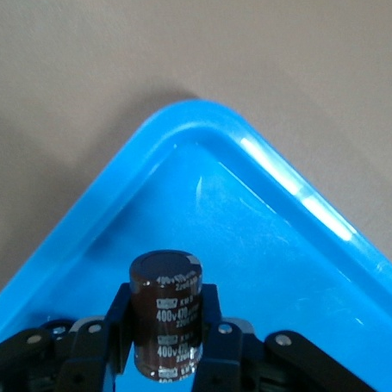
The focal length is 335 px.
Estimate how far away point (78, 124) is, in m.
0.188
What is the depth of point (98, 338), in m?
0.112
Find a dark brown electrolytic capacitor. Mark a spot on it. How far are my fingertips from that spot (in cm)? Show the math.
Where the fingertips would meet: at (167, 314), depth ≈ 16.4 cm
Dark brown electrolytic capacitor: at (167, 314), depth ≈ 12.4 cm
Ahead = object depth - fingertip depth = 12.4 - 16.4 = -4.0 cm
Right of the fingertips ≈ 0.2 cm
Down from the fingertips ≈ -1.5 cm
Straight-line distance = sqrt(ahead^2 + right^2 + down^2) = sqrt((-4.0)^2 + 0.2^2 + (-1.5)^2) = 4.3 cm
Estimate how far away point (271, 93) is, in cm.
19.9
